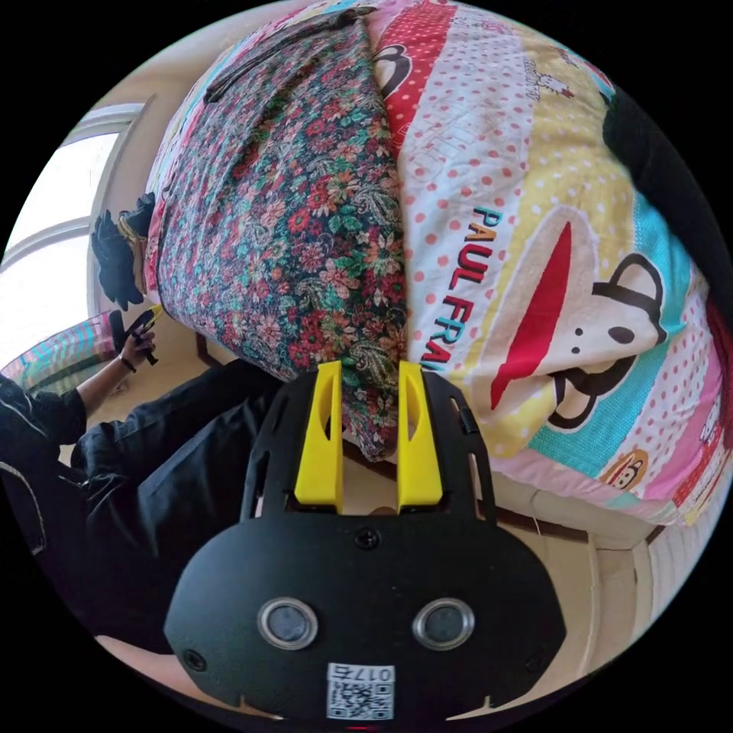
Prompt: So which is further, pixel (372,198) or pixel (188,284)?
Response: Pixel (188,284) is more distant.

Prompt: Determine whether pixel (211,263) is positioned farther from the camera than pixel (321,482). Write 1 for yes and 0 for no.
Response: 1

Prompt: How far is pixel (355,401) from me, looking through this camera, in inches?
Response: I'd say 8 in.

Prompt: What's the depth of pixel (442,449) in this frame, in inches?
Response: 3 in or so.

